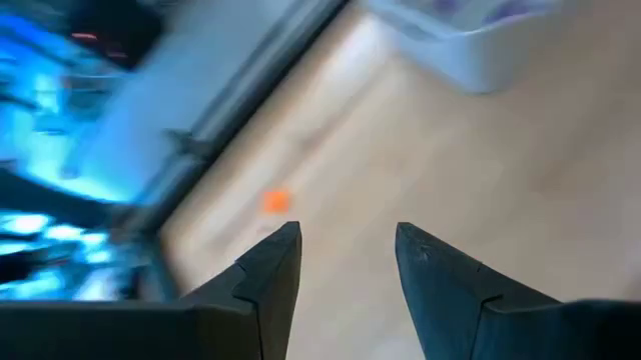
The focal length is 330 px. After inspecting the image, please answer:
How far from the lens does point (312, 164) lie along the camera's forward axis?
0.308 meters

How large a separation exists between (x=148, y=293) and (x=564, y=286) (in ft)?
1.217

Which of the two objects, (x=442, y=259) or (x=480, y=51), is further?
(x=480, y=51)

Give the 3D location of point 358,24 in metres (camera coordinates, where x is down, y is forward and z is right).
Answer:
(-0.163, 0.333, 0.036)

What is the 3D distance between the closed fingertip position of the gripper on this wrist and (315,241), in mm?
175

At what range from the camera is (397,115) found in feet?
0.917

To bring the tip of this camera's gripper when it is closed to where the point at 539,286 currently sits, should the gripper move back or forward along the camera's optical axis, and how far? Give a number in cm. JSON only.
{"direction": "forward", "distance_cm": 8.6}

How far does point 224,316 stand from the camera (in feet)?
0.137

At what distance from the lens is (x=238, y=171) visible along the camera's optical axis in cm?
35.4

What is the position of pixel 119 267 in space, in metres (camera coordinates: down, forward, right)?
(0.099, 0.377, -0.238)

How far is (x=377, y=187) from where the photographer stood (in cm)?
26.9

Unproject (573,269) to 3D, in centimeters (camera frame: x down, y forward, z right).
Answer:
(5.2, 19.1, 14.9)

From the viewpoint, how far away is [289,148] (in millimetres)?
328

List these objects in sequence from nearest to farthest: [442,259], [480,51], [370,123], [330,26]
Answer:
[442,259], [480,51], [370,123], [330,26]

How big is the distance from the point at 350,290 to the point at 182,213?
0.751 ft

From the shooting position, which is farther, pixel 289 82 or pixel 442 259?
pixel 289 82

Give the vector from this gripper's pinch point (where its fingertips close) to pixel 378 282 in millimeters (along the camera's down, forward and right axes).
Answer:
(56, 135, 32)

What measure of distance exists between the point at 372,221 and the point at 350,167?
0.054 m

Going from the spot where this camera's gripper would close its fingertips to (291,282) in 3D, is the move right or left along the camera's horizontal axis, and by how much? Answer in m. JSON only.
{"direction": "left", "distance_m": 0.018}

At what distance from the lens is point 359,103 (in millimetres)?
303

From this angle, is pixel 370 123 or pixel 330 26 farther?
pixel 330 26

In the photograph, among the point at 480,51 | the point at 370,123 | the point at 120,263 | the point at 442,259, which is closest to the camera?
the point at 442,259

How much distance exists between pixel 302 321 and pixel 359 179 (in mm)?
126

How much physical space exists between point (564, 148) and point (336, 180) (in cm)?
16.8

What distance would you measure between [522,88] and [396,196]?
0.121m

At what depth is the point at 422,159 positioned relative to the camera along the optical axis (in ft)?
0.842

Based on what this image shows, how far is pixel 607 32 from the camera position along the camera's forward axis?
219 millimetres
